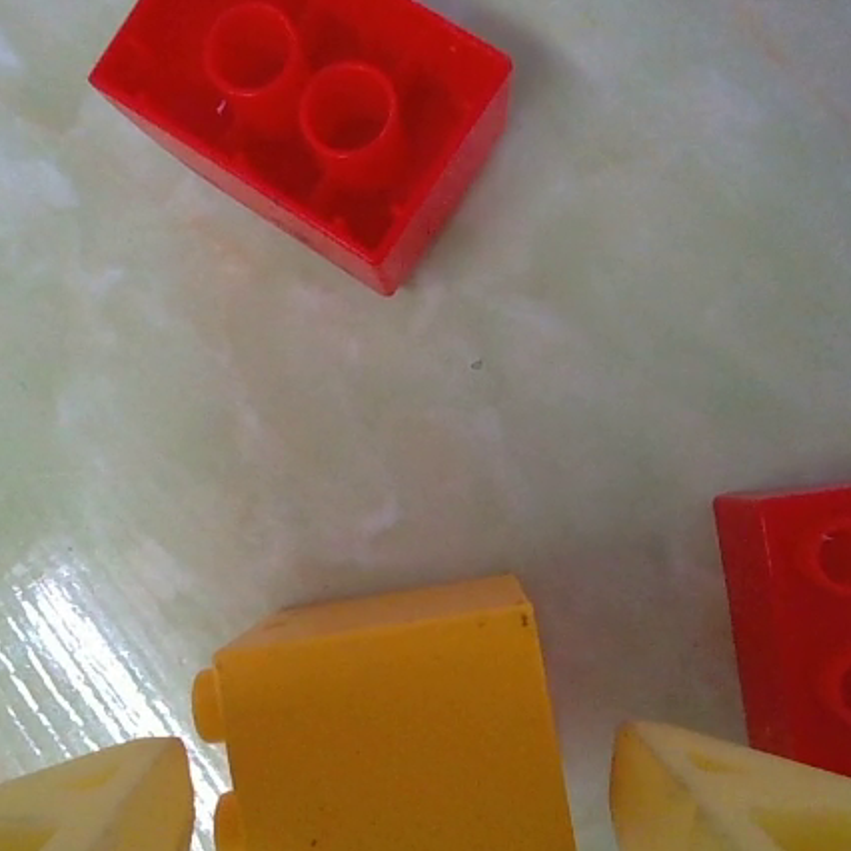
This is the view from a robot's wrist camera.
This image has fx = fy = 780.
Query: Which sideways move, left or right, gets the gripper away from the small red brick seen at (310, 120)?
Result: Right
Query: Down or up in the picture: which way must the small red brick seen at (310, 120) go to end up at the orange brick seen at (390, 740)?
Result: Down
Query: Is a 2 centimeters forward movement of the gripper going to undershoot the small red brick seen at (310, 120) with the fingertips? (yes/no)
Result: Yes
